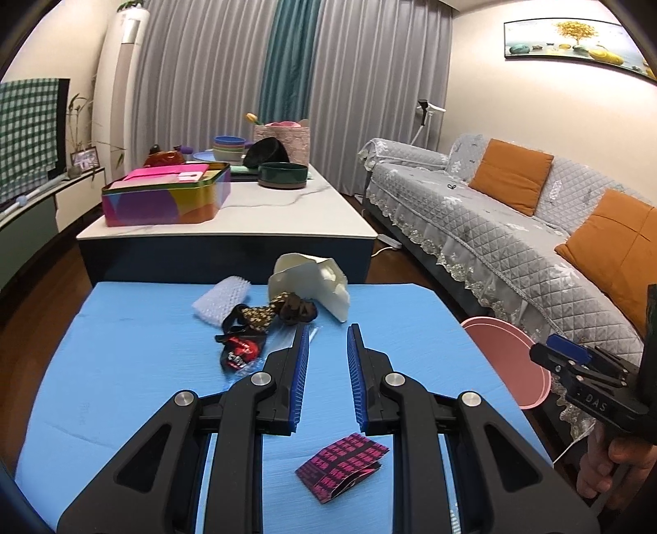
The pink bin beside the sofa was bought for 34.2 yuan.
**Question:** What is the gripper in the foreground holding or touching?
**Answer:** It isn't holding or touching anything; its jaws are open and empty.

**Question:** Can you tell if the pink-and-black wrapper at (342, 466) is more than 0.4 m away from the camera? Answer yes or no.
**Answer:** No.

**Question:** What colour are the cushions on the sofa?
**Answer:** Orange-brown

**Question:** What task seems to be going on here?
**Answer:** Picking up or sorting small items on a table

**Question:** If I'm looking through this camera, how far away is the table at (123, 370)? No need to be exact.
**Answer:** 0.23 m.

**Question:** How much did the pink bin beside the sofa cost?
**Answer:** 34.2 yuan

